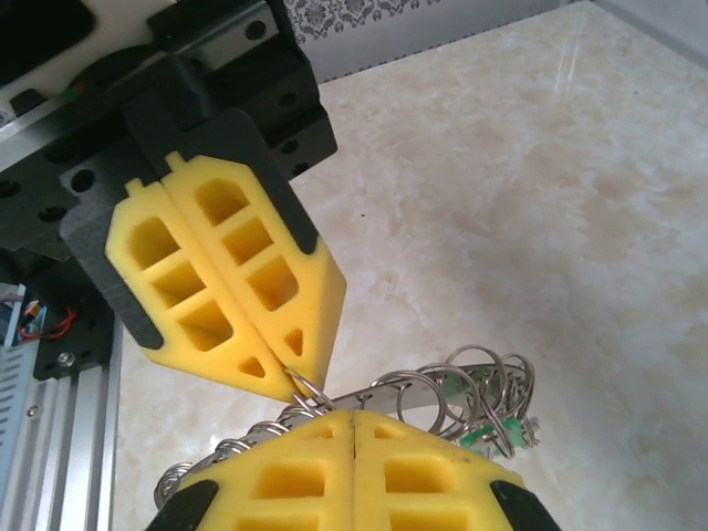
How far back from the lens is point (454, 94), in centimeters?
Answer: It's 56.2 cm away.
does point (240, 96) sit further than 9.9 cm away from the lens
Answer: yes
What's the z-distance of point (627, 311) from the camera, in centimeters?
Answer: Around 34.7 cm.
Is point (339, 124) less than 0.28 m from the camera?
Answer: no
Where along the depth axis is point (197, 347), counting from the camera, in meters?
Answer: 0.103 m from the camera.
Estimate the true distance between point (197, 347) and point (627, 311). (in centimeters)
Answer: About 35.5 cm.
